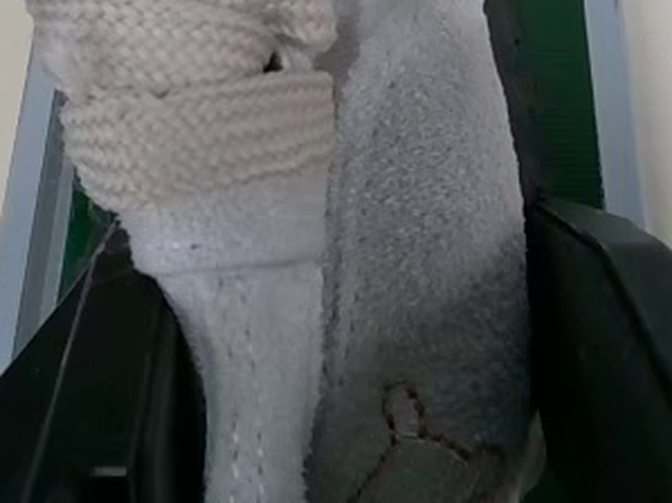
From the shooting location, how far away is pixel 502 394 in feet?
0.285

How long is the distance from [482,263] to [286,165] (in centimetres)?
2.4

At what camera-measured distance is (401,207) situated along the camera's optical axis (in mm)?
81

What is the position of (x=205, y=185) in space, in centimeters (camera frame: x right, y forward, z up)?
(-1.0, 6.8, 0.5)

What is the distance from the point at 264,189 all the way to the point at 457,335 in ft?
0.084

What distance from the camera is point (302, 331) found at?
7.3 centimetres

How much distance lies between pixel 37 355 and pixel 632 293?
47mm

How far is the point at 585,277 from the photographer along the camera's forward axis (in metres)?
0.081

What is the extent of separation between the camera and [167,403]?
0.065 m

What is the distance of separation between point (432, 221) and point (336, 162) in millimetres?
11

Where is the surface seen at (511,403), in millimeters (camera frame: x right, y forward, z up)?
(17, 87, -14)

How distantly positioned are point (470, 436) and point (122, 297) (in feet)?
0.119

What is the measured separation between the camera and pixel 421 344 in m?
0.084

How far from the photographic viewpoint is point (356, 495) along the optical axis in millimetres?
83

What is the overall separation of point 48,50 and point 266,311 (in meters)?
0.026

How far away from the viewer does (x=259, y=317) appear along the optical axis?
7.0 cm

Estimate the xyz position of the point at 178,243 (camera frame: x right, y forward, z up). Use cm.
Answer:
(-1.2, 6.8, 0.1)

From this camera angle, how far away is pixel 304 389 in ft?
0.242
